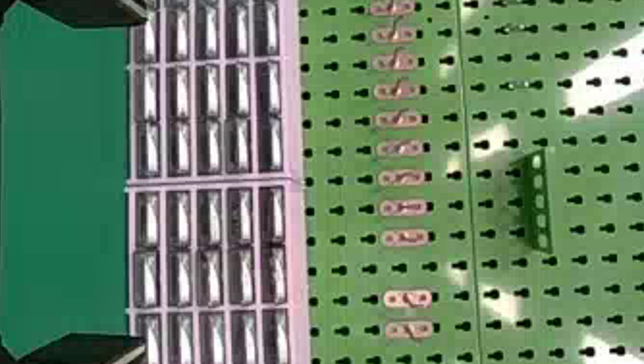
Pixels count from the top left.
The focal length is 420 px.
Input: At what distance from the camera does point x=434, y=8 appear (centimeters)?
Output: 71.1 centimeters.
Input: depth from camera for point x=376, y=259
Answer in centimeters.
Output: 68.8 centimeters.
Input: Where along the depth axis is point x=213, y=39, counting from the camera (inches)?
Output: 22.8 inches.
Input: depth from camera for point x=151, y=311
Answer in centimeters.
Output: 55.6 centimeters.
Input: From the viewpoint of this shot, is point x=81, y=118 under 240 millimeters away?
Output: No.
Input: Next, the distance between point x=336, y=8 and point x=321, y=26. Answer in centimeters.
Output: 4.1 centimeters.
